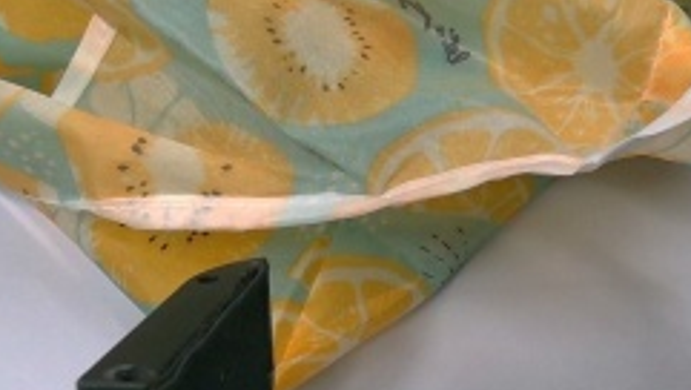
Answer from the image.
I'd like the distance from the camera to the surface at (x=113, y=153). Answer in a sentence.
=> Relative to the camera, the surface at (x=113, y=153) sits at a depth of 0.131 m.
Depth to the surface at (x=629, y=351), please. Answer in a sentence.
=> The surface at (x=629, y=351) is at a depth of 0.132 m.
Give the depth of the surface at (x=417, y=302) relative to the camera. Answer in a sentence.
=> From the viewpoint of this photo, the surface at (x=417, y=302) is 0.143 m away.
